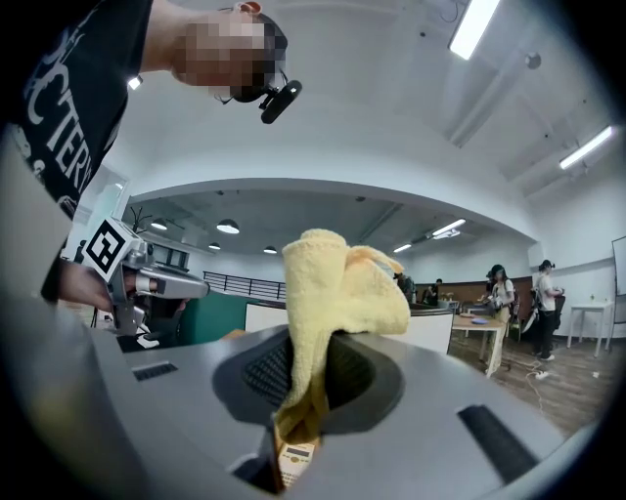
**How far away from the viewer does the point at (293,143) sit?**
around 1.35 meters

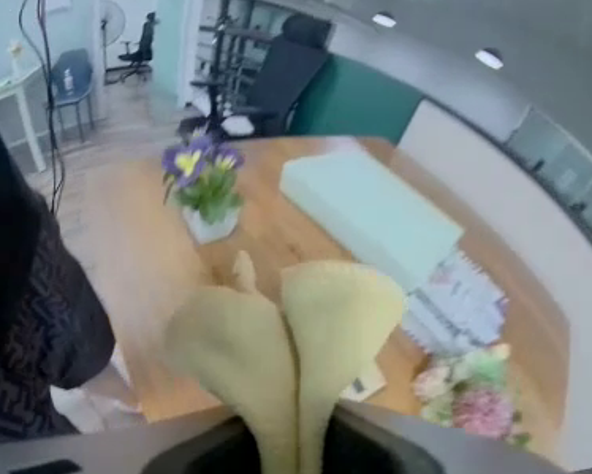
**How far away from the viewer does the cloth at (288,332) sit?**
around 0.09 meters

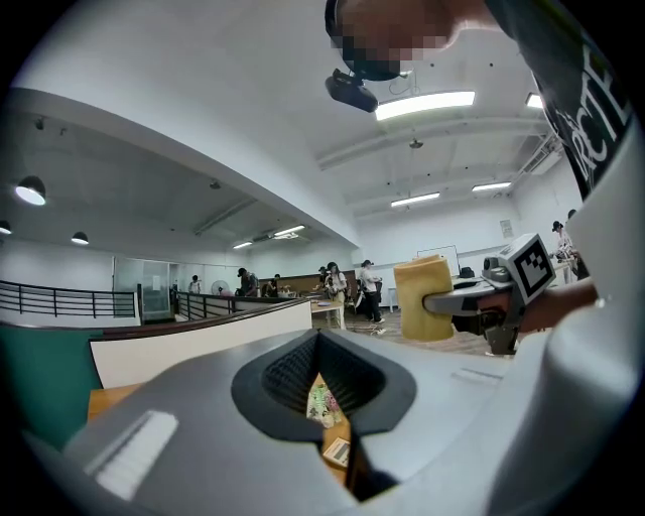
**How far away from the viewer does the point at (402,184) sit?**
around 3.60 meters

